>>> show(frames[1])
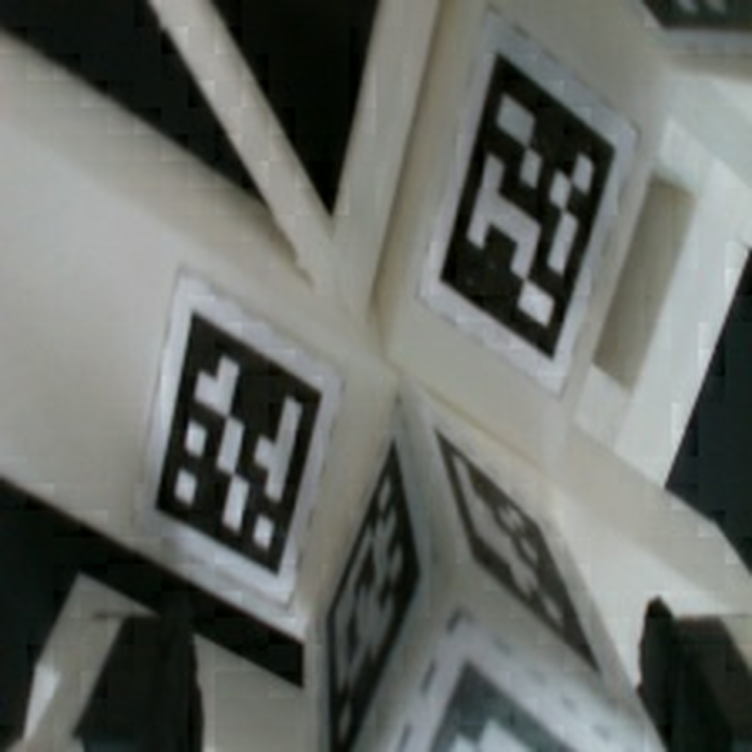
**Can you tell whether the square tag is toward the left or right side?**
right

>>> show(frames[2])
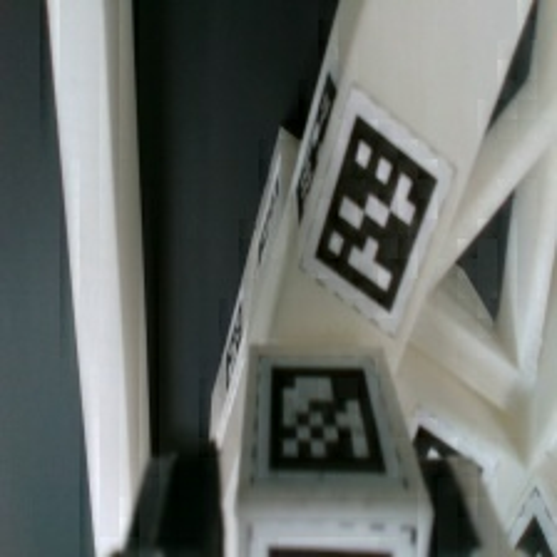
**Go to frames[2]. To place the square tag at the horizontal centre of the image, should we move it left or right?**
left

